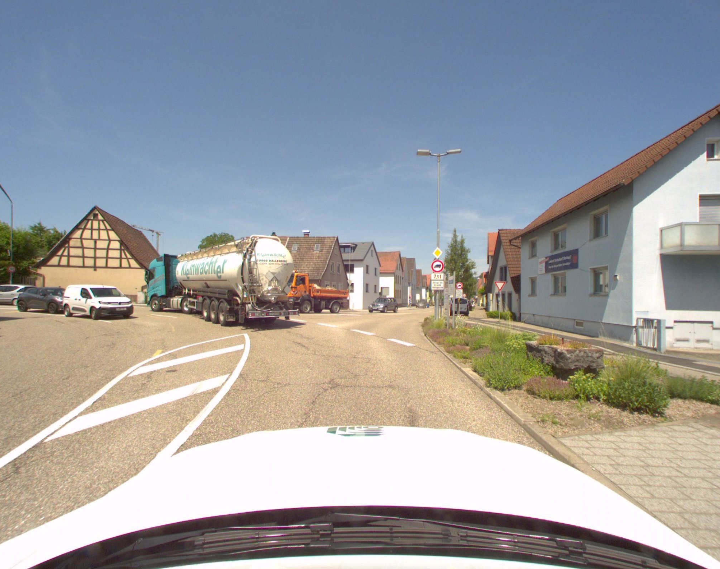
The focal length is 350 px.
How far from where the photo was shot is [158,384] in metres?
5.82

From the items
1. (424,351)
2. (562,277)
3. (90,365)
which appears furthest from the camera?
(562,277)

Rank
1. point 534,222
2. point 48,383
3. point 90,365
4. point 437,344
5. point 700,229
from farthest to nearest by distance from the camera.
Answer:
point 534,222 → point 700,229 → point 437,344 → point 90,365 → point 48,383

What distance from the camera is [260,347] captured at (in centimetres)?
988

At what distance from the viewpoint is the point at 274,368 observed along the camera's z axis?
7139 millimetres

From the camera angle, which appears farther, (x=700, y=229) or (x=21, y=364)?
(x=700, y=229)

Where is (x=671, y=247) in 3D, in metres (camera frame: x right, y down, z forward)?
(11.64, -1.35, 13.46)

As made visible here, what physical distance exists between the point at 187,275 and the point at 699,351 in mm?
24119

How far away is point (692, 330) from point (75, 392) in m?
19.2

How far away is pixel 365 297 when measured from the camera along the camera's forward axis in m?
50.0

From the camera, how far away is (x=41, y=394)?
5.15m

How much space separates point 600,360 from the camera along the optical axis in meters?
5.96

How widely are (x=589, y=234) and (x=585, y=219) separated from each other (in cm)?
92

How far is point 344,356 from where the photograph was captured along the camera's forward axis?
848 cm

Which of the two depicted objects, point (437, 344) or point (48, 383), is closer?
point (48, 383)

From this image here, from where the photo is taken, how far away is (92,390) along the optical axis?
539 centimetres

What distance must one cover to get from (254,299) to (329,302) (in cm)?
1450

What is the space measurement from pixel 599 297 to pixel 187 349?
1724 cm

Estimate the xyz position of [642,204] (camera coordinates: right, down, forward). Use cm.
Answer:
(1100, -308, 1406)

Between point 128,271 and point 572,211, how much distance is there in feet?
115

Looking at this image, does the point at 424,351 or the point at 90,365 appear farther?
the point at 424,351

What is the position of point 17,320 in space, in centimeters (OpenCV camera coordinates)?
(-1732, 181, 1703)

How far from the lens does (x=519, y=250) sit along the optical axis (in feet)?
96.7
